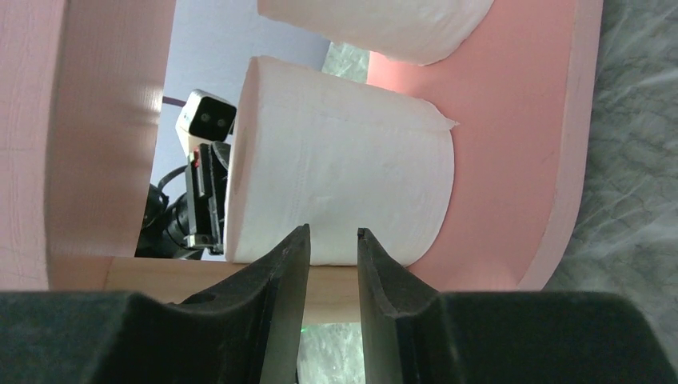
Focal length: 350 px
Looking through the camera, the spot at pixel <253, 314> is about 2.5 in away.
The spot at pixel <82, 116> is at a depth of 3.7 in.
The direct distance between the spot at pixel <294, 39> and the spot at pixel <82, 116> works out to 19.3 in.
